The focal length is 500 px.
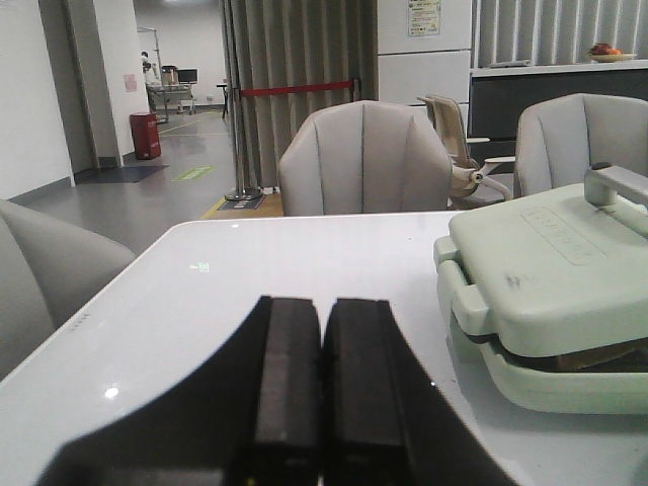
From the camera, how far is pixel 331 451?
0.239ft

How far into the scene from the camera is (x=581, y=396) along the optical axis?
346mm

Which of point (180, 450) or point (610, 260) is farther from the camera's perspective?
point (610, 260)

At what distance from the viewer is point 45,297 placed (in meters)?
0.714

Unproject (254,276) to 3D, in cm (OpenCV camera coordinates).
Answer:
(-9.8, 7.9, 69.4)

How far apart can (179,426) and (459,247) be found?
1.505 feet

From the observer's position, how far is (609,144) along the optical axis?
4.426 ft

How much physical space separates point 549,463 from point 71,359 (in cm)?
45.0

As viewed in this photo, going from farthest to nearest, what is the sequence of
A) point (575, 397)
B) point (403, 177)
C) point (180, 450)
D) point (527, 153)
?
point (403, 177)
point (527, 153)
point (575, 397)
point (180, 450)

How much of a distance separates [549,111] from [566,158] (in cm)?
13.4

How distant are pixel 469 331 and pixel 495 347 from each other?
0.071 ft

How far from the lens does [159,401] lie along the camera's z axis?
0.243ft

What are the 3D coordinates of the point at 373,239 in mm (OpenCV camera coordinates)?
(79, 31, 816)

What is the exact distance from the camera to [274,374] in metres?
0.086

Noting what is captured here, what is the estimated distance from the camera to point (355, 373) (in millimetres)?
86

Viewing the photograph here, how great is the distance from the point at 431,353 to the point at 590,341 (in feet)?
0.565

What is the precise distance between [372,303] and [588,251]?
1.139 ft

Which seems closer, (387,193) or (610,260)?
(610,260)

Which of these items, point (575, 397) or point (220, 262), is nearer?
point (575, 397)

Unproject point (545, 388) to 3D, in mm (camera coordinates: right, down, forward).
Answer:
(153, 116, 347)

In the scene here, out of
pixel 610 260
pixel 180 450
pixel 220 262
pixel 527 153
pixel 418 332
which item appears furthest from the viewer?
pixel 527 153

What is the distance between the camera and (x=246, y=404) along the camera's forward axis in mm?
75

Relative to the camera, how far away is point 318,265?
0.721m
